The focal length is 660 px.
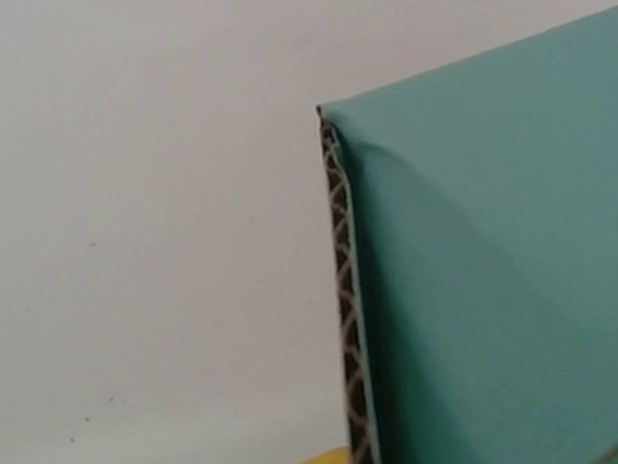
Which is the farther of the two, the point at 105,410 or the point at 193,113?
the point at 193,113

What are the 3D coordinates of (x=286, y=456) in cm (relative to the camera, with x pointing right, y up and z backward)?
(-0.8, -8.2, -24.5)

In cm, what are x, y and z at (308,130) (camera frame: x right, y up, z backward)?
(0.0, 4.7, -31.1)

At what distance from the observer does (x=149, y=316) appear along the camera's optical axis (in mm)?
272

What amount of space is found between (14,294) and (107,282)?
36 millimetres

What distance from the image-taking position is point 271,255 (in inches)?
11.13

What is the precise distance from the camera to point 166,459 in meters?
0.247

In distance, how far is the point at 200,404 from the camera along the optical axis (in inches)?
10.05

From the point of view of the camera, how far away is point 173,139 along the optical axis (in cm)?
31.1

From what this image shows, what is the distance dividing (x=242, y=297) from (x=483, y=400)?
205mm

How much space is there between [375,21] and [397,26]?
1.2 centimetres

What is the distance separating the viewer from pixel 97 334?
27.0 cm

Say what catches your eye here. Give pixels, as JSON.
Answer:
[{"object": "paper box", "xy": [605, 201]}]

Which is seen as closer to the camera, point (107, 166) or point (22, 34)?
point (107, 166)

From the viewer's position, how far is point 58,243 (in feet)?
0.947

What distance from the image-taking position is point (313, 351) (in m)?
0.263

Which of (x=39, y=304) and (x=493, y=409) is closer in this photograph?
(x=493, y=409)

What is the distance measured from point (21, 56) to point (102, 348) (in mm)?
158
